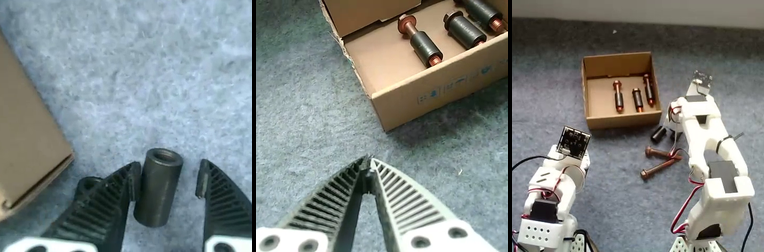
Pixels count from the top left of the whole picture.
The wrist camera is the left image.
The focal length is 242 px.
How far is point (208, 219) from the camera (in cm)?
8.6
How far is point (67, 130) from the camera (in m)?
0.123
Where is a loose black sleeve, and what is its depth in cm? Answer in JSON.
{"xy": [158, 187], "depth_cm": 10.8}
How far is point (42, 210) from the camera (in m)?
0.136
